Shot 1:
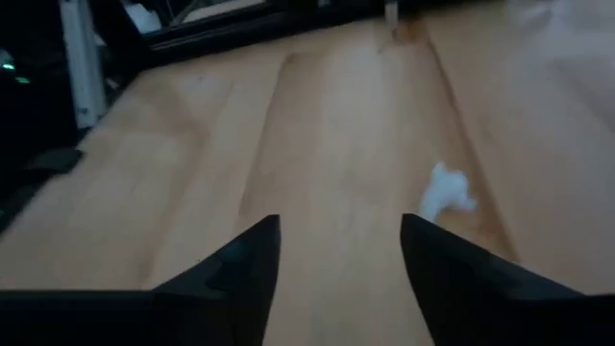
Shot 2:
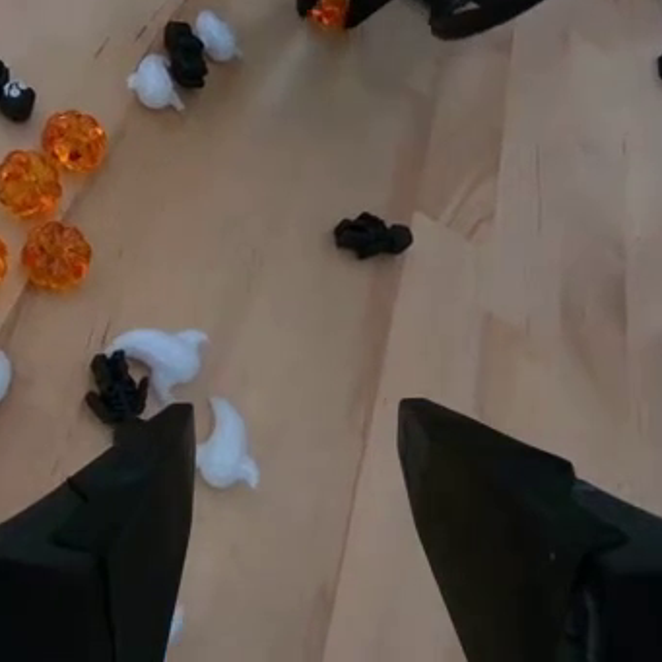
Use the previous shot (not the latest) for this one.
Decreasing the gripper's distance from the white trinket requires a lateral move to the right.
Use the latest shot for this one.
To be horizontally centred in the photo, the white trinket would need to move right.
